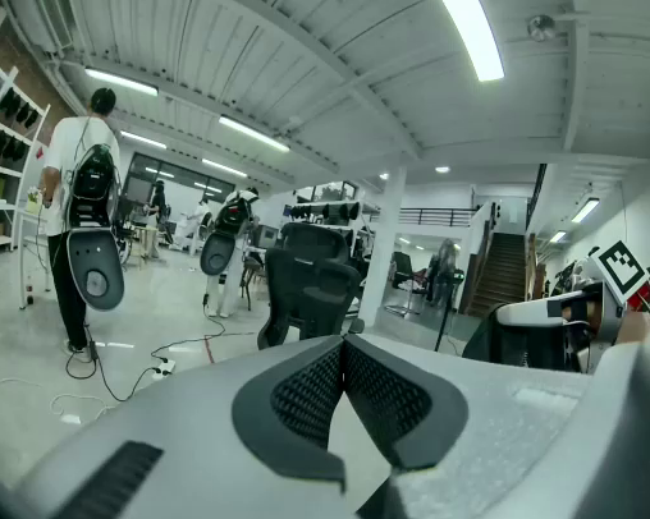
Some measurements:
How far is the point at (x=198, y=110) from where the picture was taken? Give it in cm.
about 261 centimetres
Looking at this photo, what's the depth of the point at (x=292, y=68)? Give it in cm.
about 158 centimetres
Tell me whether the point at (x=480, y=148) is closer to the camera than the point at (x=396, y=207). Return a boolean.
true
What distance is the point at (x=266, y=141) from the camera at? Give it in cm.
about 276 centimetres
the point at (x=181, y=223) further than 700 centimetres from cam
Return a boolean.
false
